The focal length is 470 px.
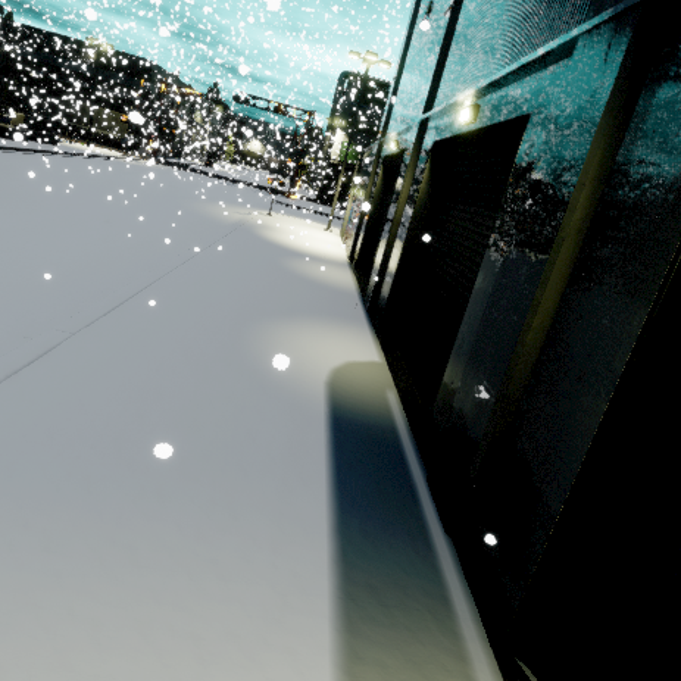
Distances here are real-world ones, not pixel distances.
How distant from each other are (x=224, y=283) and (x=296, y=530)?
8.21m

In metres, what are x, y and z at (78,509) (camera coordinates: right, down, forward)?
(-2.14, 1.37, 3.97)

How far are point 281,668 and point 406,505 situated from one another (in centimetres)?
224

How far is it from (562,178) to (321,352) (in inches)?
218

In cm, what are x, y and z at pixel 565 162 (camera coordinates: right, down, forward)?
(195, -155, 397)

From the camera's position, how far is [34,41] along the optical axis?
52.8 metres

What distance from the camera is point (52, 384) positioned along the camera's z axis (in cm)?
555

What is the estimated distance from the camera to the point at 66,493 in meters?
4.09

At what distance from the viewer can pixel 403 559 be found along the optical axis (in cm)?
438

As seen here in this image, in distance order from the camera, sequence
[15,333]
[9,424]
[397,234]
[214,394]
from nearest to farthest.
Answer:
[9,424] < [214,394] < [15,333] < [397,234]

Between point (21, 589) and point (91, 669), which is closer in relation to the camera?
point (91, 669)

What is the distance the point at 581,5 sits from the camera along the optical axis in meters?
4.66

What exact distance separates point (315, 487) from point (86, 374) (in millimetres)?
3273

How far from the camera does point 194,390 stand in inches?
247

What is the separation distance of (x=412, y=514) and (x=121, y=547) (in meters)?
2.76

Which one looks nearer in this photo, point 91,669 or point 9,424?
point 91,669

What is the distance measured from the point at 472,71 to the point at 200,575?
28.3 feet

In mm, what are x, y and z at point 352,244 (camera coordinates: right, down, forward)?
(510, -4111, 19662)

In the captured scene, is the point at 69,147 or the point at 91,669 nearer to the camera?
the point at 91,669

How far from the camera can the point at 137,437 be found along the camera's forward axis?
198 inches

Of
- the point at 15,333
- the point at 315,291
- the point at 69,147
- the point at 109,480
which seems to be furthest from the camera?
the point at 69,147

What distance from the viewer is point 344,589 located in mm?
3919

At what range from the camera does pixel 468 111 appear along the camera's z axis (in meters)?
7.30
